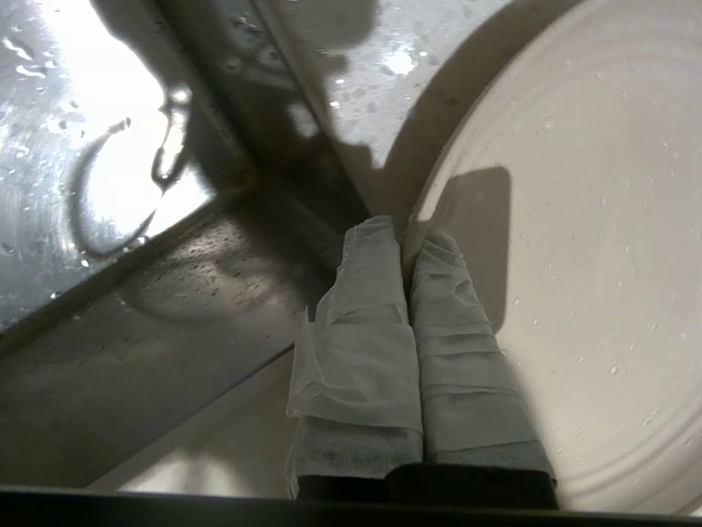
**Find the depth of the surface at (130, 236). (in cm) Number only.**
33.3

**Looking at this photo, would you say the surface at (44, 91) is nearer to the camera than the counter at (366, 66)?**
No.

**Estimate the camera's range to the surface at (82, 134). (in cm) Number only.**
31.4

